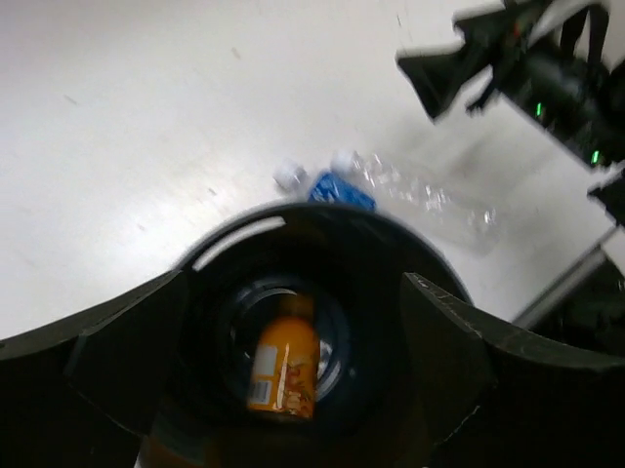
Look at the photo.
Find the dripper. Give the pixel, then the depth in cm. No dripper in this image.
Between the orange bottle and the surface at (110, 181), which is at greater depth? The surface at (110, 181).
What depth does the camera see the surface at (597, 224) at? Around 51.7 centimeters.
The surface at (322, 435) from the surface at (369, 42), distance? Around 48.8 centimeters.
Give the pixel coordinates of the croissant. Not in this picture.
